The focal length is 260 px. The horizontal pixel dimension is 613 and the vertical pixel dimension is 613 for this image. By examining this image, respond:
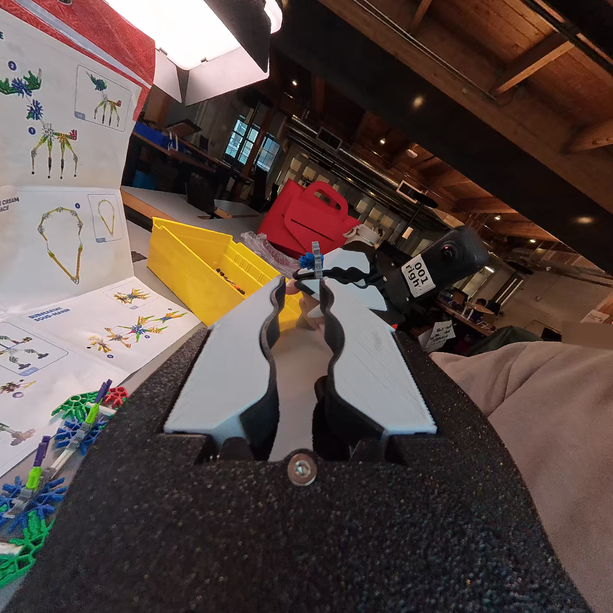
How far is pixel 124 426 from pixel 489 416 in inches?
15.64

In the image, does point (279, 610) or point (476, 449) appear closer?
point (279, 610)

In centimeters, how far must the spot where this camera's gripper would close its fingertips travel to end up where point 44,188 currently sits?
35.8

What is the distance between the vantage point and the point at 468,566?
0.041 m

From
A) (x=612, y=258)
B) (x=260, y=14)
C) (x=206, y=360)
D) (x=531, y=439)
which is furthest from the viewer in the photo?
(x=612, y=258)

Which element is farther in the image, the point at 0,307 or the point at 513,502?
the point at 0,307

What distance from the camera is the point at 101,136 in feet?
1.108

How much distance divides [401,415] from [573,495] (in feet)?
1.017

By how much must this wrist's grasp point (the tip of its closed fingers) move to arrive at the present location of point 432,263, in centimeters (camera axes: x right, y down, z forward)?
(12.7, -2.9, 10.8)

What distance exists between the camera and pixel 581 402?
27.5cm

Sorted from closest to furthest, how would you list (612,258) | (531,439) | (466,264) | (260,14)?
(466,264), (531,439), (260,14), (612,258)

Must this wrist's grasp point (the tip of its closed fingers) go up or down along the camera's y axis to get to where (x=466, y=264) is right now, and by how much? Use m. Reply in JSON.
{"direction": "up", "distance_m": 0.023}

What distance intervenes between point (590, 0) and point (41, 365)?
135.73 inches

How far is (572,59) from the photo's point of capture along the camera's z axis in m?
2.519

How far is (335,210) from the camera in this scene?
3.220 feet

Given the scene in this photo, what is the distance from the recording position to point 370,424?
0.214ft

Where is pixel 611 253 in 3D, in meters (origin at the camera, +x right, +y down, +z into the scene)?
(4.495, -0.782, 3.785)

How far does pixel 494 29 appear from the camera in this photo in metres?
2.689

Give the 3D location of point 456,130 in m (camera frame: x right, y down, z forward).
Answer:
(1.966, -2.313, 3.372)

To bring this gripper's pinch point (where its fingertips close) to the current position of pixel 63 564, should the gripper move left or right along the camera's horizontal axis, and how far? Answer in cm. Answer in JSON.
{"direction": "left", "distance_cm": 4.1}

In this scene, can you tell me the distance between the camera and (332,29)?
307.3 centimetres

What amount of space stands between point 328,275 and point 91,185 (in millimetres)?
374

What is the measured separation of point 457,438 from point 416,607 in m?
0.034

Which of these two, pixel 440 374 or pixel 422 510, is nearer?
pixel 422 510

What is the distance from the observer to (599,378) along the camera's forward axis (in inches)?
11.00

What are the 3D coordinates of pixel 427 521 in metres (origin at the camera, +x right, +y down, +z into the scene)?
(0.021, 0.038, 0.045)

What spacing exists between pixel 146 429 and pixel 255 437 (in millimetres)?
27
